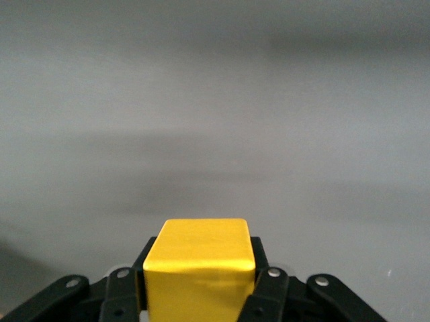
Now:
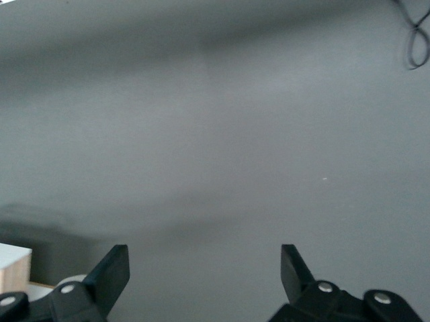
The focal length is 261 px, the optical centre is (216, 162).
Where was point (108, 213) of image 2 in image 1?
[78, 245]
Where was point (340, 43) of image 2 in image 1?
out of view
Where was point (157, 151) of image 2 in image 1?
[164, 183]
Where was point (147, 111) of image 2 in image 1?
[162, 122]
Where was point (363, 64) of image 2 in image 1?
out of view
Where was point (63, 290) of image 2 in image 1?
on the gripper
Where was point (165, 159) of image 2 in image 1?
[174, 196]
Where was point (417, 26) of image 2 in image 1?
out of view
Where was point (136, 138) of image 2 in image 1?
[137, 157]
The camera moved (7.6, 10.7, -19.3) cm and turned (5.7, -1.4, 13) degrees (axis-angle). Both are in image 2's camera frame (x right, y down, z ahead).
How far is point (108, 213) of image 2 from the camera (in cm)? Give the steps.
Same point in image 1: (78, 245)
Lens distortion: small
Corrected for the turn = (78, 245) rotated by (-5.7, 1.4, -13) degrees = (106, 303)
Parallax in y = 303 - 213 = 90 px
Pixels from centre = 303 - 162 = 141 px
Depth = (focal length × move down - pixels from centre × move ahead) / parallax = (261 × 10.7 - 141 × (-19.3)) / 90 = (2792.7 - (-2721.3)) / 90 = 5514 / 90 = 61.3 cm
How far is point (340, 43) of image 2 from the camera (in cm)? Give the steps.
Same point in image 1: out of view, so can't triangulate
Depth by eye ≈ 50.0 cm
